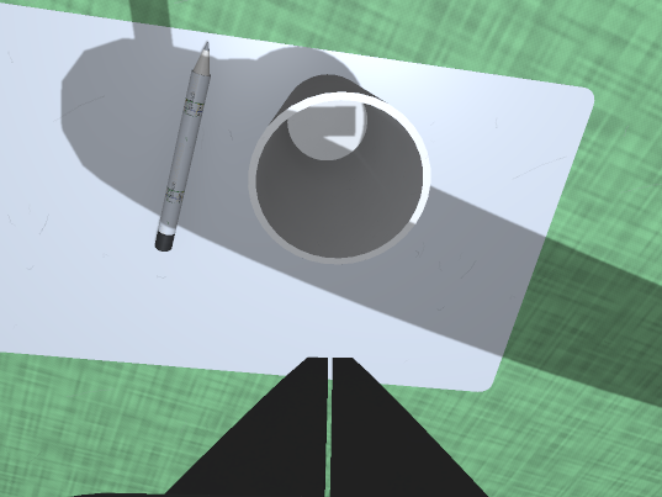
Q1. Check whether the cup located at (x=338, y=173) lies at a greater depth than pixel (x=661, y=337). Answer yes or no.
A1. No

Q2. How far does the pen located at (x=184, y=151) lie from the point of view of this shot? (in inches) Answer in a sentence.
A2. That's 11.5 inches.

Q3. What's the range from the camera to pixel (x=17, y=428)? (in inches) Tell me briefly.
A3. Roughly 15.5 inches from the viewpoint.

Q4. how far between the cup located at (x=338, y=173) and the pen located at (x=184, y=151)
(in inches) Tell me briefly.
A4. Close to 3.4 inches.

Q5. Identify the one closer to the camera: pixel (x=422, y=225) or pixel (x=157, y=90). Answer in a sentence.
A5. That's pixel (x=157, y=90).

Q6. I'd like the distance from the camera to pixel (x=208, y=178). (in inches) Tell me briefly.
A6. Close to 12.3 inches.

